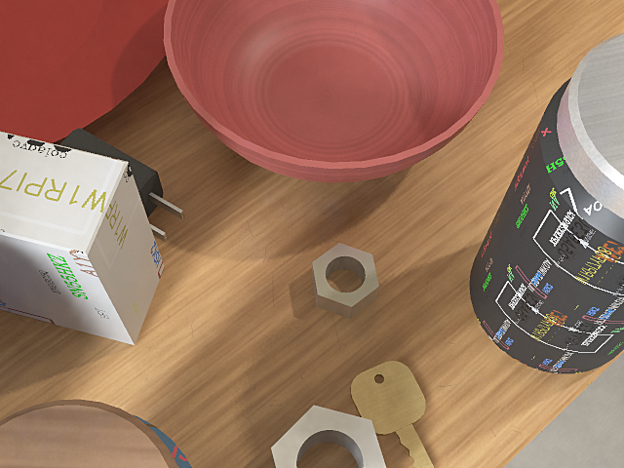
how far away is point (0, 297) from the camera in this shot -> About 31.5 centimeters.
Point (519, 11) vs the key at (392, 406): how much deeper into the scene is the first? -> Just about 10.1 centimeters.
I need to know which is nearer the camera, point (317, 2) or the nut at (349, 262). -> It looks like the nut at (349, 262) is nearer.
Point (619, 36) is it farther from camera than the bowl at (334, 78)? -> no
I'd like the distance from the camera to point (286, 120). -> Approximately 37.5 centimeters.
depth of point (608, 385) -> Maybe 123.0 centimeters.
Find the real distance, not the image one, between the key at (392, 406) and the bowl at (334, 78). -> Close to 16.3 centimeters.
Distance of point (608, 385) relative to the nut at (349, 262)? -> Around 102.2 centimeters, point to point.
